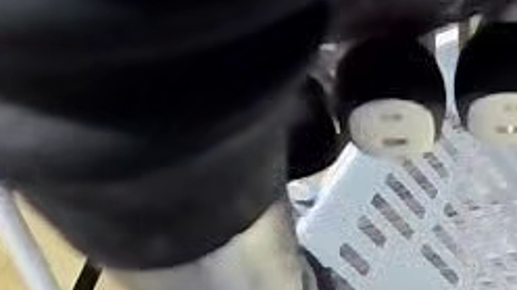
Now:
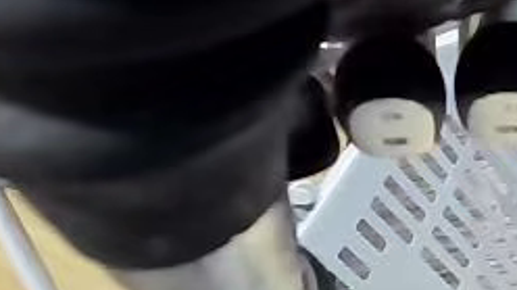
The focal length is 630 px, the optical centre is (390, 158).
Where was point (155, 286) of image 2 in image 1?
on the gripper
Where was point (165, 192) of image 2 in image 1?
on the gripper
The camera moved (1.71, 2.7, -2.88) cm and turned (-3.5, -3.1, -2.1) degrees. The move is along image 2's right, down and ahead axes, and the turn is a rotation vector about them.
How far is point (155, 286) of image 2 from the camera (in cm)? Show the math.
Match in image 1: it moves with the camera, so can't triangulate
Depth ≈ 7.8 cm
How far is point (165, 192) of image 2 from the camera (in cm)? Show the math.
Match in image 1: it moves with the camera, so can't triangulate
Depth ≈ 6.3 cm
